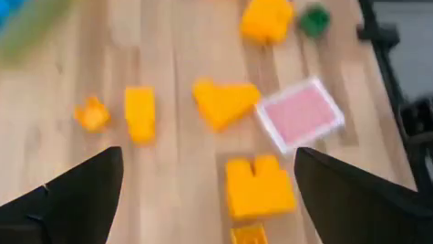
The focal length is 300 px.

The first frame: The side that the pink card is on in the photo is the right.
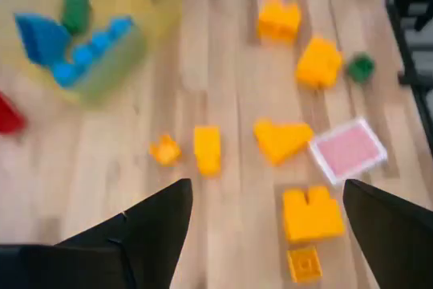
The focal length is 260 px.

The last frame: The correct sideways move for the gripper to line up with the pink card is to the right.
